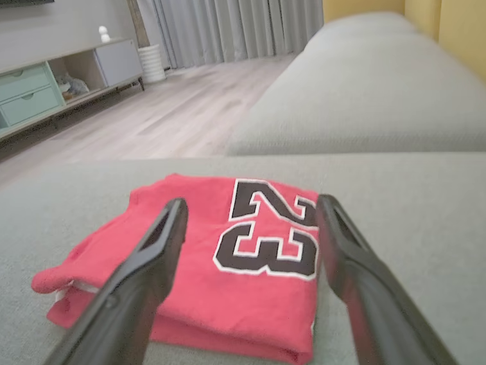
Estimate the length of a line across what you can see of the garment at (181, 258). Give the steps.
Real size: about 14.5 cm
Edge pixels: (168, 342), (195, 177)
Size in the image = sqrt((195 - 168)^2 + (342 - 177)^2) = 167 px
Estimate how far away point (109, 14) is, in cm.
301.0
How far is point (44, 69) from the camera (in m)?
2.103
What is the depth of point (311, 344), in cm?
17.9
